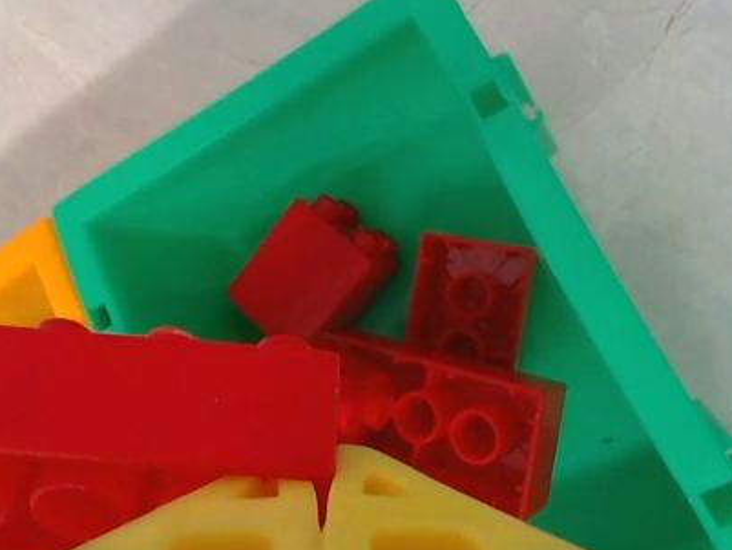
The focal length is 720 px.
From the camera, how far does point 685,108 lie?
0.212m

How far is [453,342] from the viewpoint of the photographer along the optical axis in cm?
20.2

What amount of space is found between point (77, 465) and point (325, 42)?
0.376 ft

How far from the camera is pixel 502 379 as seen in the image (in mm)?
181

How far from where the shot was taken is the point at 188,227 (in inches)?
8.42

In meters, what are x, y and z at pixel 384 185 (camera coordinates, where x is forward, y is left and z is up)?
(0.235, -0.006, 0.030)

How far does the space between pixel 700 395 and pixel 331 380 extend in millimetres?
159

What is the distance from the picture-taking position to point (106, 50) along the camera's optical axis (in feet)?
0.912

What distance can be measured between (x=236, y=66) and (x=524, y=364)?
146 millimetres

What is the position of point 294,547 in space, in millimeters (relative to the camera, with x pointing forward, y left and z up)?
(68, 7, -25)

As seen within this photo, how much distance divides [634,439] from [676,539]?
29 mm

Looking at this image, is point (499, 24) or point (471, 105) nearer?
point (471, 105)

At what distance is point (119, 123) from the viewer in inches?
10.87

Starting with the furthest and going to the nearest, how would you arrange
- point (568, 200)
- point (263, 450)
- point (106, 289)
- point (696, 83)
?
point (696, 83), point (106, 289), point (568, 200), point (263, 450)

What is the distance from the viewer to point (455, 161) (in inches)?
8.97

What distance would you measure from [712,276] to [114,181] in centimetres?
16.8

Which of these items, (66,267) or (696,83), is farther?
(696,83)

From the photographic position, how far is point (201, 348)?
0.091 metres

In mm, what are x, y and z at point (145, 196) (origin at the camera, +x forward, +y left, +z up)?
(185, 59, 21)

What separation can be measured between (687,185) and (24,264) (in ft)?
0.626

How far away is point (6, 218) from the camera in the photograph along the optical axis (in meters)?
0.296

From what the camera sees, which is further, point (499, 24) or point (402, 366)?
point (499, 24)

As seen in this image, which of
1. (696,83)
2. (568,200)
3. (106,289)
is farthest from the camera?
(696,83)
